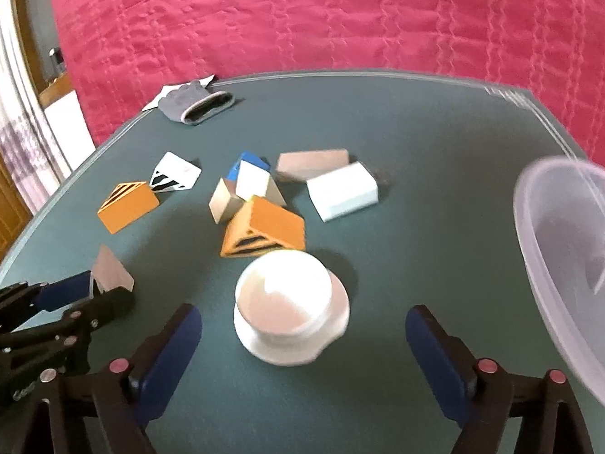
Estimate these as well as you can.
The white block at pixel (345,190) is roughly 3 cm across.
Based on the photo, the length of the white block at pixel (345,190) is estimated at 5 cm.
